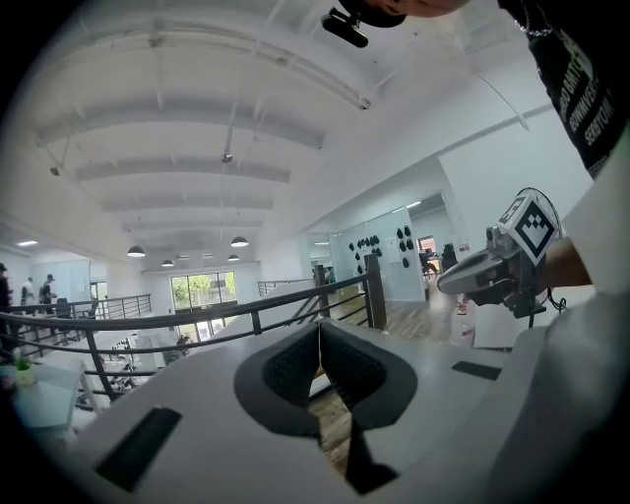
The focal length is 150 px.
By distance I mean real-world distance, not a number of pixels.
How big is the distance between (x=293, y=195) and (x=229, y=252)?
409.2 cm

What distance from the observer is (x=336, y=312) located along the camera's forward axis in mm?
3811

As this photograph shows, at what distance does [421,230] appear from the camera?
5753mm

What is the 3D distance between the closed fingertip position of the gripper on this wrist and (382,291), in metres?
2.207

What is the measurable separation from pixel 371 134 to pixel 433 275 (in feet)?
20.737

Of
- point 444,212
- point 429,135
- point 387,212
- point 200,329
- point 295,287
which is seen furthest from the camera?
point 200,329

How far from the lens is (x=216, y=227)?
5395 mm

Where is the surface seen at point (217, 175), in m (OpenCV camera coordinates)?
(-2.456, -1.860, 3.032)

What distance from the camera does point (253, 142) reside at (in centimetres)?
241.8

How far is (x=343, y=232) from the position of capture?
199.37 inches

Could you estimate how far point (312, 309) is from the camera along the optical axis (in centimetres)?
297.2

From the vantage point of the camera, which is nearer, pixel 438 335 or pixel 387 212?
pixel 438 335

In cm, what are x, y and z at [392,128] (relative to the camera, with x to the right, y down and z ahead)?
(99.2, -161.9, 150.5)

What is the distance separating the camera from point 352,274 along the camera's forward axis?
482.0 centimetres

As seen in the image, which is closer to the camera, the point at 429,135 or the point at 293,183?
the point at 429,135

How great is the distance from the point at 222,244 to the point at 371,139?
6.724 m

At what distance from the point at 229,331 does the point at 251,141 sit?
11.398 feet

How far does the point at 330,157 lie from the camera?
253.0 cm

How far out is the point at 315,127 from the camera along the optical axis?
2.302 m

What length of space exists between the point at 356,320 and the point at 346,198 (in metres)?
2.447

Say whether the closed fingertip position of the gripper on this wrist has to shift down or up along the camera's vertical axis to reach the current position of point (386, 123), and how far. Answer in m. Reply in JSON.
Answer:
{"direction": "up", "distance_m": 1.797}

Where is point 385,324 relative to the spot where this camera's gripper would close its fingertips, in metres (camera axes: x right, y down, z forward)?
(1.006, 1.035, 1.853)

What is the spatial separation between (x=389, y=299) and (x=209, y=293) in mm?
6914

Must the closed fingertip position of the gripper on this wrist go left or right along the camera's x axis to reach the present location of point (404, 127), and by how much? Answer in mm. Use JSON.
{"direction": "right", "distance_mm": 1076}

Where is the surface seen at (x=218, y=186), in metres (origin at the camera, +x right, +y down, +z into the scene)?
(-2.718, -1.780, 3.468)

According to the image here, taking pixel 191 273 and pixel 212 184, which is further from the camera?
pixel 191 273

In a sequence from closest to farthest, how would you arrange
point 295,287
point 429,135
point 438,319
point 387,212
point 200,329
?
point 429,135 → point 438,319 → point 295,287 → point 387,212 → point 200,329
